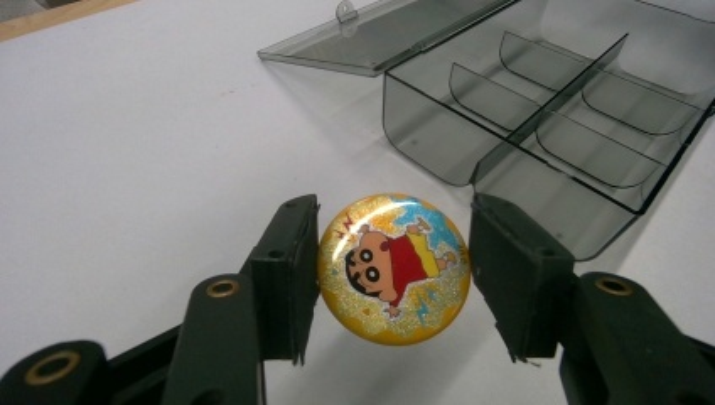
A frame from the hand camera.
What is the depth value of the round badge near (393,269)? 88mm
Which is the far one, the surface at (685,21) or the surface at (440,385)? The surface at (685,21)
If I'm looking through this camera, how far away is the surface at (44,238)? 170mm
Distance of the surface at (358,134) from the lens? 217mm
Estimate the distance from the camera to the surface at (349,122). 224mm
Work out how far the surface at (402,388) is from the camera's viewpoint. 131mm
